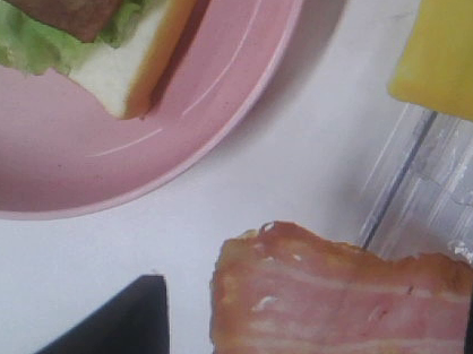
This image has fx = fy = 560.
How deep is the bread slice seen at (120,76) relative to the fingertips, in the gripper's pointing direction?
Approx. 9.2 centimetres.
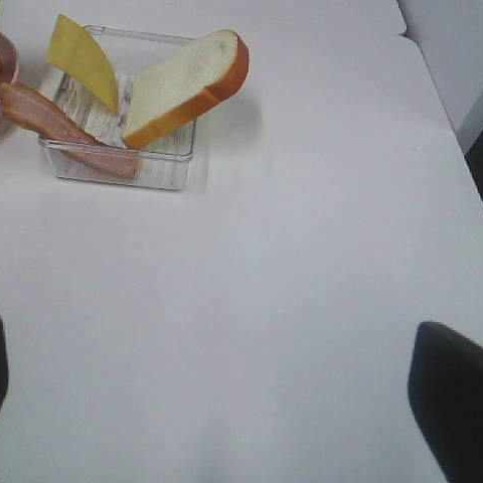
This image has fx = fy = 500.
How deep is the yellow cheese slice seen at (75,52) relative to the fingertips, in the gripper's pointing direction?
Approx. 41.9 centimetres.
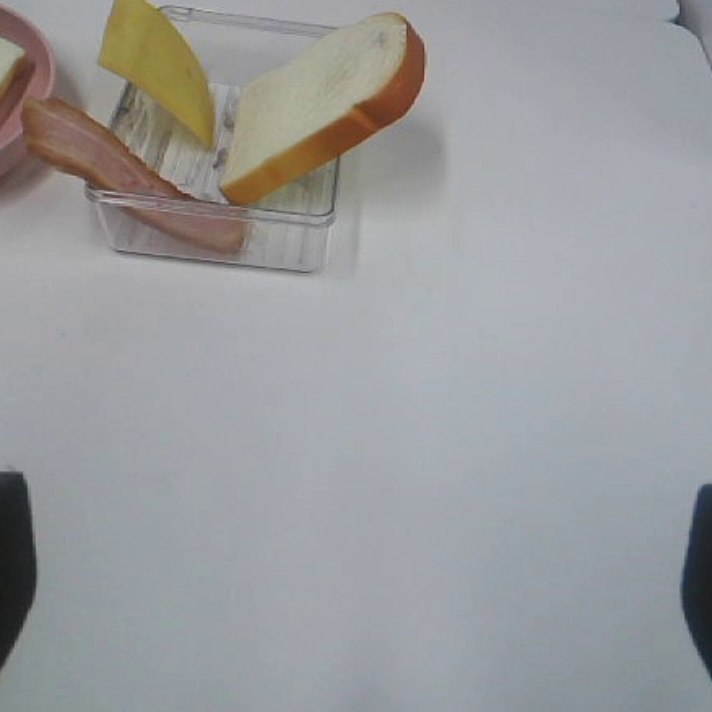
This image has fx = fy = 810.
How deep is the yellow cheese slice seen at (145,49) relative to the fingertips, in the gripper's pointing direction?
Approx. 42.0 centimetres.
